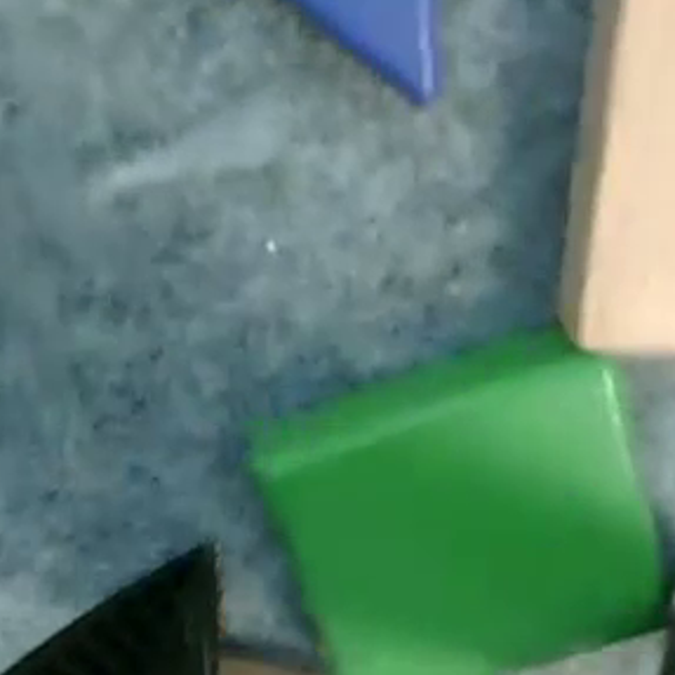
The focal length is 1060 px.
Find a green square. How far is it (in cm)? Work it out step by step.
Pixel: (459, 506)
Edges: (299, 576), (633, 467)
Size in pixels = √((633 − 299)² + (576 − 467)²) = 351 px
Real size ≈ 3.5 cm
Depth = focal length × real size ÷ size in pixels = 1060 × 3.5 ÷ 351 = 10.6 cm
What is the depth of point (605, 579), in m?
0.11
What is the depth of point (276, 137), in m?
0.10
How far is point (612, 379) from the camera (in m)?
0.10
